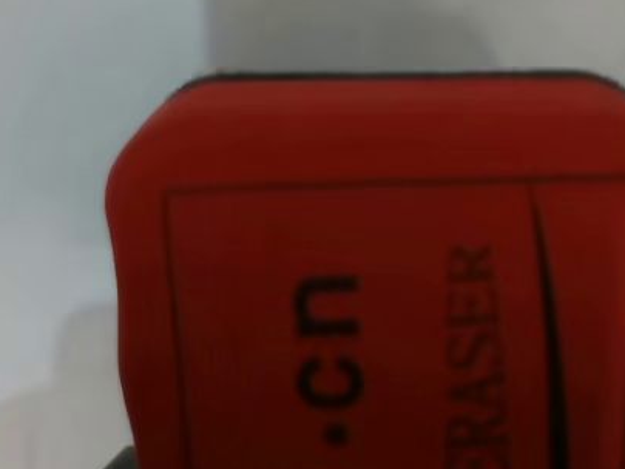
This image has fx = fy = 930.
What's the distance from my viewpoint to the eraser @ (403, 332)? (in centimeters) Depth: 9.4 centimeters.
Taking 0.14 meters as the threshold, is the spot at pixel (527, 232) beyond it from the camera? no
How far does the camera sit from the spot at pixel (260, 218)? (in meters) 0.092 meters.
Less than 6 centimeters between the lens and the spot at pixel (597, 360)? no
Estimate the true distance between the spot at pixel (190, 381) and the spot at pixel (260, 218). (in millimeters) I'd say 19 millimeters.
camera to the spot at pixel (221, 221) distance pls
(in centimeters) The spot at pixel (221, 221) sits about 9.2 centimeters away.
